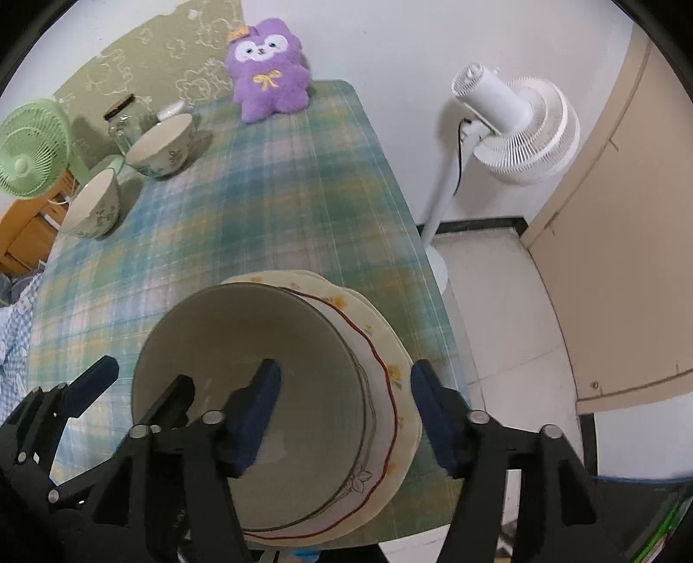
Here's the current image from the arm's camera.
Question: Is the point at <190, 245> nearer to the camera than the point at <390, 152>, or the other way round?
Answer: point at <190, 245>

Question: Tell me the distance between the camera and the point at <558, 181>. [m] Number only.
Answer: 0.744

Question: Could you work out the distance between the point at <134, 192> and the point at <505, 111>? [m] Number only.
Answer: 0.692

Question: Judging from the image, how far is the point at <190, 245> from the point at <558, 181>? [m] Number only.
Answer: 1.222

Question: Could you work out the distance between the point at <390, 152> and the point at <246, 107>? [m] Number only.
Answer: 0.447

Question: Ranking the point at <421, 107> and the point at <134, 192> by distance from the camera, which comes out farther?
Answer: point at <421, 107>

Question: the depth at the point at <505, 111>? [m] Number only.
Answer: 0.349

